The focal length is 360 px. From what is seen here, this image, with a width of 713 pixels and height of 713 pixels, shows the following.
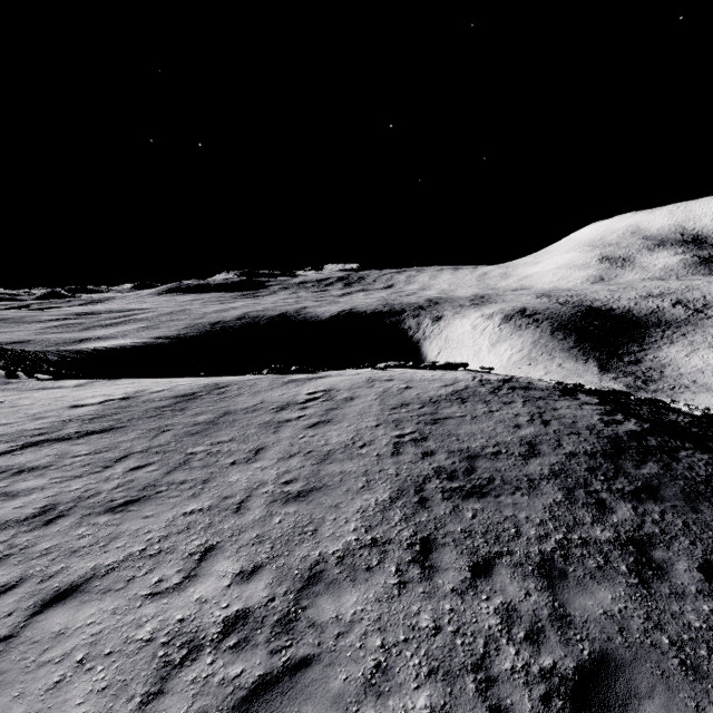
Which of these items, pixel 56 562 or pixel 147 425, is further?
pixel 147 425

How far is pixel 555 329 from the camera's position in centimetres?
7131

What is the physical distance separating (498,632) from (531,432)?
25.2 feet

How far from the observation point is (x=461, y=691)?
4.39 meters

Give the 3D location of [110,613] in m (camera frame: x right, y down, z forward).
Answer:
(-3.82, 4.00, 5.55)

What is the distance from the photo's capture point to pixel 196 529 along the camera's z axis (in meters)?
7.37

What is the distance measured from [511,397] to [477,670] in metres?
12.0

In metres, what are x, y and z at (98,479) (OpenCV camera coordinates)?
(-6.91, 3.30, 9.55)

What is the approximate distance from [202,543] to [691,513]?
34.7 ft

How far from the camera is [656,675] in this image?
4645mm

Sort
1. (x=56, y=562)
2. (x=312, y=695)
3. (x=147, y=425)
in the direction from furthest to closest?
1. (x=147, y=425)
2. (x=56, y=562)
3. (x=312, y=695)

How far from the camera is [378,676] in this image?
456 centimetres

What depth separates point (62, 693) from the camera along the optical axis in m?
4.47

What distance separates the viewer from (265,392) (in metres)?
16.6

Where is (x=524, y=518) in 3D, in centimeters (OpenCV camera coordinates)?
(358, 346, 761)

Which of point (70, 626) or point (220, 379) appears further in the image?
point (220, 379)

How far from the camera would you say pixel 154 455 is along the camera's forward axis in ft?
35.4

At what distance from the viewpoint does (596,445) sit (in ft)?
36.3

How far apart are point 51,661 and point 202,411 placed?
32.7ft

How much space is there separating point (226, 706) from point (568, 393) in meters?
17.7

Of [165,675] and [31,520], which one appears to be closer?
[165,675]

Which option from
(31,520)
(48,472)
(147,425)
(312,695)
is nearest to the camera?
(312,695)

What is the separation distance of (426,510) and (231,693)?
4.64 m
